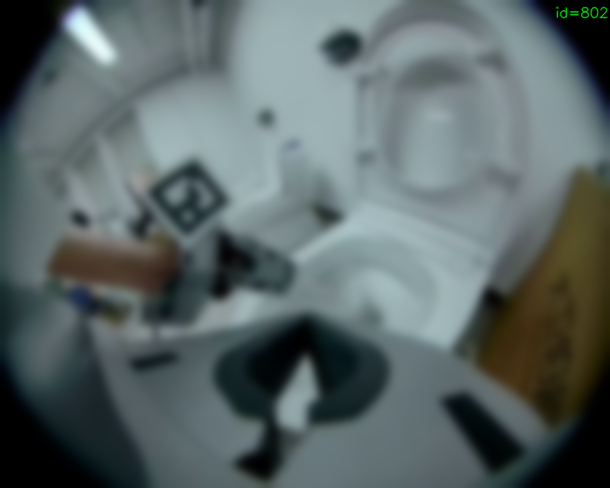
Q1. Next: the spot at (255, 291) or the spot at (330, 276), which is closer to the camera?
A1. the spot at (255, 291)

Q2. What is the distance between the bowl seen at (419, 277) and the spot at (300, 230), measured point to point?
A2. 91.0 centimetres

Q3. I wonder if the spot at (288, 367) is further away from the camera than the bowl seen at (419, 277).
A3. no

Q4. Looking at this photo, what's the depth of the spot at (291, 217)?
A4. 102.1 centimetres

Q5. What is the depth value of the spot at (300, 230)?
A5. 110.0 centimetres

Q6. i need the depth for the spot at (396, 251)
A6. 30.5 centimetres

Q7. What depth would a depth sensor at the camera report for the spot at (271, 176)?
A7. 97.4 centimetres

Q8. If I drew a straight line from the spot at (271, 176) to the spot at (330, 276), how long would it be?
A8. 88.0 centimetres

